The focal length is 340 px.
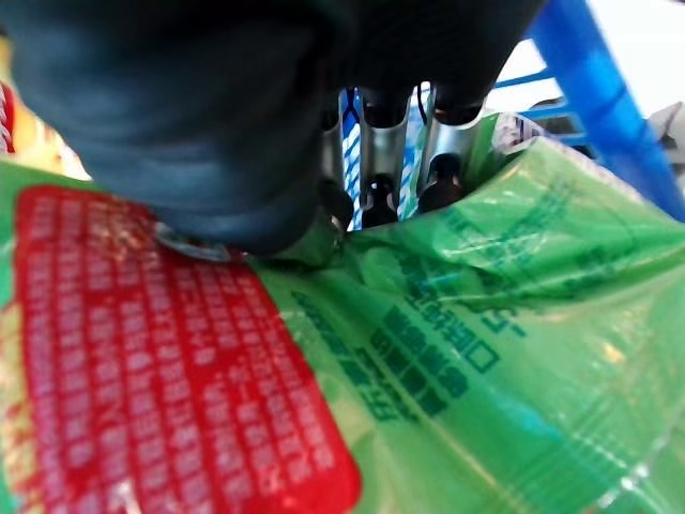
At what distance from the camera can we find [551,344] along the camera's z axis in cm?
7.4

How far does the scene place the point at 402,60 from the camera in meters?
0.066

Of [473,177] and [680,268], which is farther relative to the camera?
[473,177]

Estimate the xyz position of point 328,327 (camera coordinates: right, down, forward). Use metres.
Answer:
(0.000, 0.011, 0.071)

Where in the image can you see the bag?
(482,353)

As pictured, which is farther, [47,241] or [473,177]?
[473,177]

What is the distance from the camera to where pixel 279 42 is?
1.90 inches

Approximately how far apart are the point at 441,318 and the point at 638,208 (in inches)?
2.36

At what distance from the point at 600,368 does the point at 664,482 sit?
2.2cm

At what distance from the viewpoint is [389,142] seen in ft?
0.372

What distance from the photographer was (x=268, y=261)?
0.266ft

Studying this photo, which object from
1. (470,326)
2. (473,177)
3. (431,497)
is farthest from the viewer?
(473,177)

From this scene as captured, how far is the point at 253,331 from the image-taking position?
6.4cm

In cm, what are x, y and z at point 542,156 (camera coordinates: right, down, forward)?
(5.7, -3.1, 9.0)

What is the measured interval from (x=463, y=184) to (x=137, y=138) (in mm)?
101

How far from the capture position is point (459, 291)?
0.081 metres

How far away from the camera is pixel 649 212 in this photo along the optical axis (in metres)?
0.085

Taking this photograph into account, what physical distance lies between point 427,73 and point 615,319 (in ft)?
0.227
